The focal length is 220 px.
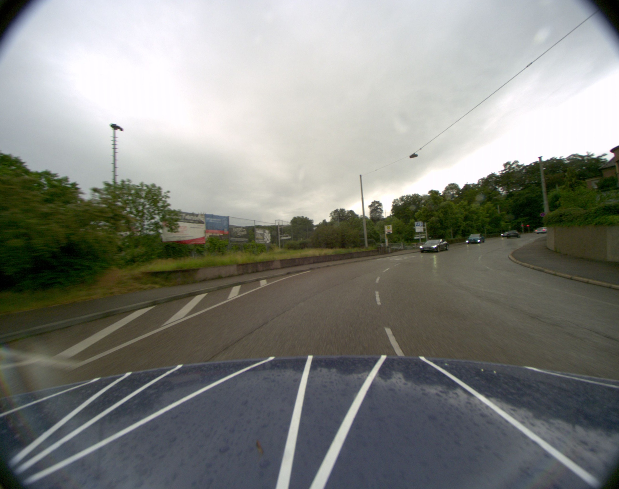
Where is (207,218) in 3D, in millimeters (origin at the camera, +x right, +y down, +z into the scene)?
(-10410, -2852, 21948)

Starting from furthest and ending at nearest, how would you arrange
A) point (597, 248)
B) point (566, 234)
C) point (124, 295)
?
point (566, 234) → point (597, 248) → point (124, 295)

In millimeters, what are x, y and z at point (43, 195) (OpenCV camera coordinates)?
(-7640, -1460, 6203)

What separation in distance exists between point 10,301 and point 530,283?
52.6 ft

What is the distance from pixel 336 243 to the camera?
22979mm

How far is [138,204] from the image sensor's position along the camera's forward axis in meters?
17.1

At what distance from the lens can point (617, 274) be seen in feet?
27.3

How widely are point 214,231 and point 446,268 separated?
20.5 m

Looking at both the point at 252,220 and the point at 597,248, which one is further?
the point at 252,220

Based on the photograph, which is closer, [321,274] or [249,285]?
[249,285]

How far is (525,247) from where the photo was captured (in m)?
20.0

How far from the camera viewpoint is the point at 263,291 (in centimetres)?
770

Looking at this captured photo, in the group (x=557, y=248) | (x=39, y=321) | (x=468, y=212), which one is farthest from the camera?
(x=468, y=212)

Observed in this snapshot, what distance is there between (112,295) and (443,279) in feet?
40.2

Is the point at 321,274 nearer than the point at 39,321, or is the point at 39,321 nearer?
the point at 39,321

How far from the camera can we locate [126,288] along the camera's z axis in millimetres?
7323

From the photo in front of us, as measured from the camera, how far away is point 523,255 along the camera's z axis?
15.0 m

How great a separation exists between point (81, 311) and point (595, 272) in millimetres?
17552

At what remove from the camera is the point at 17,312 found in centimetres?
497

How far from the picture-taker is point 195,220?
20.8 meters

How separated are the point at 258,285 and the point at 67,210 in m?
5.91

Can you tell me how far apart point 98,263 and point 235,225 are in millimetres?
18411

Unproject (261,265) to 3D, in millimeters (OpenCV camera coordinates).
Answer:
(-2736, 1020, 12076)
